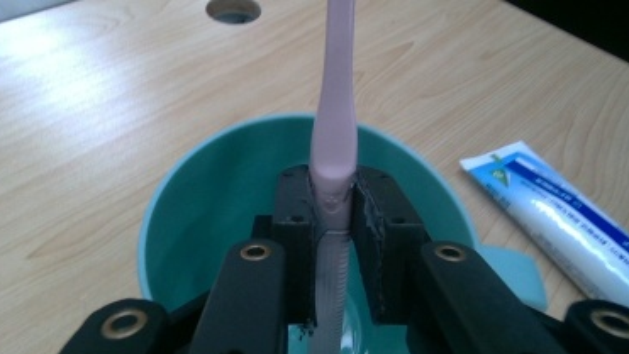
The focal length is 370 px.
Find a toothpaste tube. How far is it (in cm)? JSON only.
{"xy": [609, 265], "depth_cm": 18.9}
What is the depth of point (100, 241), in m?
0.194
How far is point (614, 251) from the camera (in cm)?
19.1
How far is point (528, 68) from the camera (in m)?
0.328
